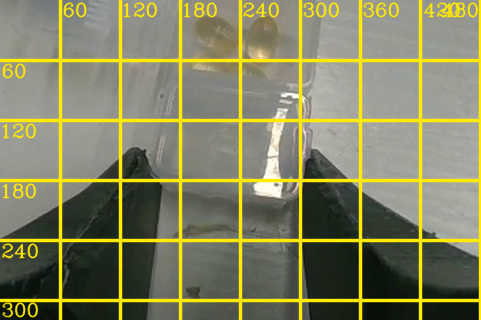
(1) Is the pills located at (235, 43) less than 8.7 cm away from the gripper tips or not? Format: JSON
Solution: {"answer": true}
